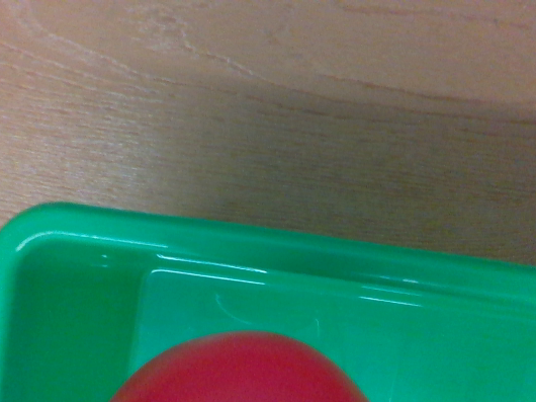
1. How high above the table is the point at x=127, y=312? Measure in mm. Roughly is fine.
~18 mm.
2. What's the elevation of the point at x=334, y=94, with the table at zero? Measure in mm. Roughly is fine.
~0 mm.
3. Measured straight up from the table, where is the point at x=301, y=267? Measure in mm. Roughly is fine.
~129 mm.
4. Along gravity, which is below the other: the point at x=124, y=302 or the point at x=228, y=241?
The point at x=124, y=302.
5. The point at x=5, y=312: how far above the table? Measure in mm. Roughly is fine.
~131 mm.
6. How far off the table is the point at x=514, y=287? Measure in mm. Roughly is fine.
~130 mm.
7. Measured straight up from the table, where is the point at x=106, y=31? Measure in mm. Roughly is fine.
~0 mm.
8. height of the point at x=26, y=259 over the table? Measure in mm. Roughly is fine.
~129 mm.
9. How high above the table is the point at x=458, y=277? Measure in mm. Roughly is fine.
~129 mm.
